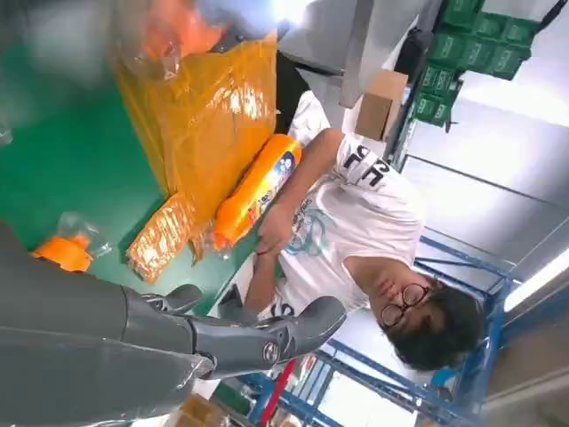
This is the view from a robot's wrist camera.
distance from camera to the white T-shirt at (342, 214)	43.0 inches
sensor-to-pixel (326, 229) distance	43.7 inches
depth at pixel (335, 217)	43.2 inches
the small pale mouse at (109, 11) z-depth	Small pale mouse not visible
